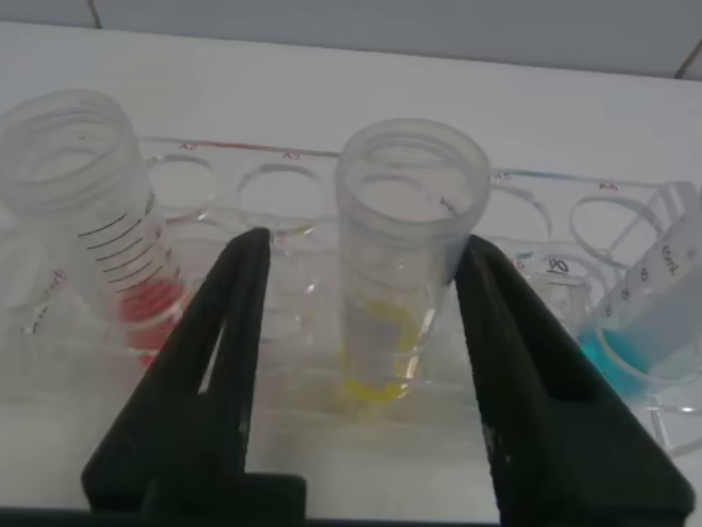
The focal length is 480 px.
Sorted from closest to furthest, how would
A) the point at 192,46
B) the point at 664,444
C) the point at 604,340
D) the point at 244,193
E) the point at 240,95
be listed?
the point at 604,340
the point at 664,444
the point at 244,193
the point at 240,95
the point at 192,46

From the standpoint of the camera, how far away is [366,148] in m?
0.123

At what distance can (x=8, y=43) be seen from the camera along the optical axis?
30.5 centimetres

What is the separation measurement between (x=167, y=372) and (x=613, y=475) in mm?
78

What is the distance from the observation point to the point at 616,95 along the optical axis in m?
0.319

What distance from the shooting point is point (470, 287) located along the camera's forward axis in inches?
4.84

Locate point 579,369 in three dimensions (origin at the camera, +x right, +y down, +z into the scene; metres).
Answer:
(0.044, 0.020, 0.094)

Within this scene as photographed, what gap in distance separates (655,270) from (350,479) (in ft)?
0.395

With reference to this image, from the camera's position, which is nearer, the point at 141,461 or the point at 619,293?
the point at 141,461

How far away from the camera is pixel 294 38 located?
32.3 centimetres

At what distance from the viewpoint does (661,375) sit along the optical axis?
0.141 meters

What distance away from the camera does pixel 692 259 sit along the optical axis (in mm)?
108

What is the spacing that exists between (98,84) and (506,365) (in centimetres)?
30.0

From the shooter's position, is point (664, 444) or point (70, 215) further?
point (664, 444)

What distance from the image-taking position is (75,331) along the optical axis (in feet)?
0.633

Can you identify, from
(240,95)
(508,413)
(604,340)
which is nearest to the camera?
(508,413)

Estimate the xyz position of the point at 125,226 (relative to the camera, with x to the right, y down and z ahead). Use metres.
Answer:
(-0.051, -0.008, 0.103)

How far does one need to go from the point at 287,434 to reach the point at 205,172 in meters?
0.147

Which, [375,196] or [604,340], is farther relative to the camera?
[604,340]

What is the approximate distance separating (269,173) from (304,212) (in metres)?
0.034

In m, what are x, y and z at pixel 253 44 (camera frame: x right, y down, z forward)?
(-0.067, -0.150, 0.323)

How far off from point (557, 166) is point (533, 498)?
0.764 ft

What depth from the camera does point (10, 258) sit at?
21.4cm
